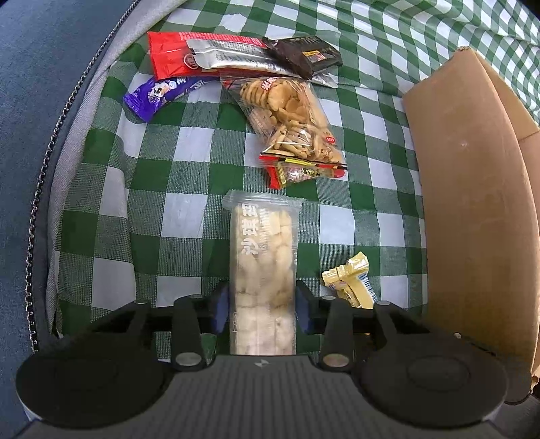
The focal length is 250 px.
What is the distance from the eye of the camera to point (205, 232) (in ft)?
0.57

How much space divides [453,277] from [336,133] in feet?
0.60

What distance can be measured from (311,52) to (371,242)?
7.39 inches

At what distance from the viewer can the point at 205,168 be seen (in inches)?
7.24

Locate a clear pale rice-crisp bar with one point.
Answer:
(262,267)

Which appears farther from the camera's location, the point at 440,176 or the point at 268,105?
the point at 440,176

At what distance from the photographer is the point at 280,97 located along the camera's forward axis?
17.4 cm

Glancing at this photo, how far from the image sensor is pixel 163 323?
0.288 ft

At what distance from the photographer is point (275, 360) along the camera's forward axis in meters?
0.06

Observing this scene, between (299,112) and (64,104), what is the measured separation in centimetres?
18.7

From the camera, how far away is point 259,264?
0.485ft

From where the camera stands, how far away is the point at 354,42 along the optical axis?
0.26 meters

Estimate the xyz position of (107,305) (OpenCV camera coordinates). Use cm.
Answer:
(-9.7, 4.9, 12.9)

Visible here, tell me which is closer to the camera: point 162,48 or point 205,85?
point 162,48

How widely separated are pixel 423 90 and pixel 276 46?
188 mm

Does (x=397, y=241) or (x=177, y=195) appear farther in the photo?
(x=397, y=241)

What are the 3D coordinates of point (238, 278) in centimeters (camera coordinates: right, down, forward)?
(-1.4, 3.1, 14.4)

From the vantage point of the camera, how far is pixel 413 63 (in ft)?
0.94
